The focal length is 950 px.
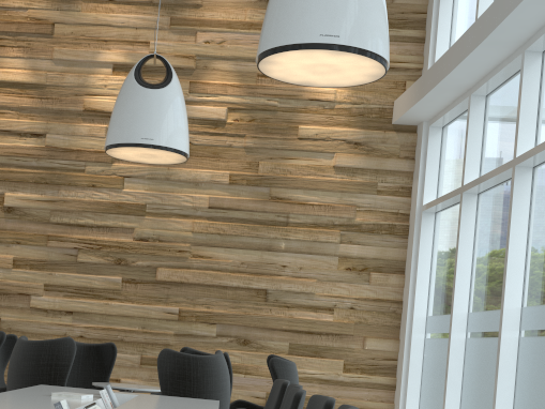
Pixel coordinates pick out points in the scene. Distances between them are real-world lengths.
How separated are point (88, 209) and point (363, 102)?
3.89m

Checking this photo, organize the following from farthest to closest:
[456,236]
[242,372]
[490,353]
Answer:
[242,372]
[456,236]
[490,353]

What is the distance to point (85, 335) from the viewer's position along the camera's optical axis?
12.4 metres

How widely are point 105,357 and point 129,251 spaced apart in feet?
6.68

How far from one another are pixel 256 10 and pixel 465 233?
4.37m

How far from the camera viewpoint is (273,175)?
503 inches

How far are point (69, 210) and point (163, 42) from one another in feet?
8.45

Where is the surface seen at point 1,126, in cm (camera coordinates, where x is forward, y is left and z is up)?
(1283, 367, 106)

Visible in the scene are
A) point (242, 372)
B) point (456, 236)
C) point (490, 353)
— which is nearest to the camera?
point (490, 353)

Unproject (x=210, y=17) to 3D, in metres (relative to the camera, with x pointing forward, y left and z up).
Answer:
(13.12, 0.85, 2.47)

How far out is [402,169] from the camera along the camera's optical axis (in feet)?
42.0

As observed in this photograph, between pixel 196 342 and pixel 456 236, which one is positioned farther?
pixel 196 342

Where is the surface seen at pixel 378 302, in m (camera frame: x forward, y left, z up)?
(12.54, -1.38, -1.28)

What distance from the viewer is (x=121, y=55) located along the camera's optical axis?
13.0m

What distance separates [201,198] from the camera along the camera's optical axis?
12.7 metres

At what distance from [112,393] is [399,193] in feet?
21.4

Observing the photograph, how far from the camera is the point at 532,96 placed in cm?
946

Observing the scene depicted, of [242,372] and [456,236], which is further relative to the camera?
[242,372]

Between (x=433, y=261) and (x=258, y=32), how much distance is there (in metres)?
3.80

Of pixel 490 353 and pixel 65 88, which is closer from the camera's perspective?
pixel 490 353

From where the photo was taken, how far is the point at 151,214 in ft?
41.7

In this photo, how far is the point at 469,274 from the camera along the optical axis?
35.4 ft

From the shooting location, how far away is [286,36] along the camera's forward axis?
625cm
